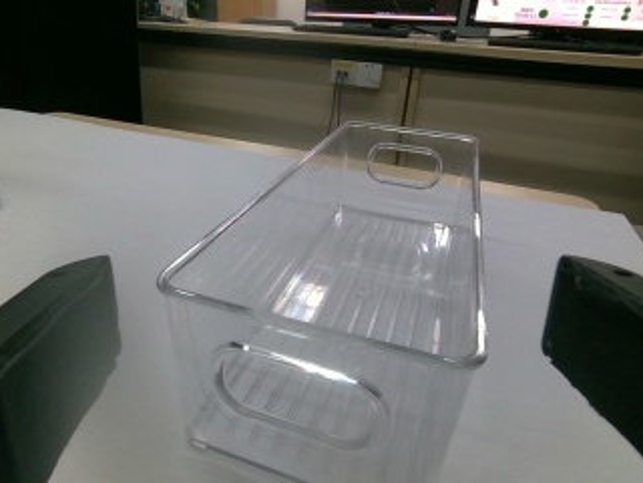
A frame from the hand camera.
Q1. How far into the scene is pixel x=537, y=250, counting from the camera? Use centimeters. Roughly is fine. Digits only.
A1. 33

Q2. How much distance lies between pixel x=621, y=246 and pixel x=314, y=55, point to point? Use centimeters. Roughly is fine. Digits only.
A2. 129

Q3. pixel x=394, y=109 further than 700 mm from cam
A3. yep

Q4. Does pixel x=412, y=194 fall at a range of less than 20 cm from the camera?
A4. nope

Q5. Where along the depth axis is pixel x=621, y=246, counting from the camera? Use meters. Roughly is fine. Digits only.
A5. 0.35

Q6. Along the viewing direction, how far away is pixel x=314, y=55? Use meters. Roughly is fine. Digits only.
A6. 1.45

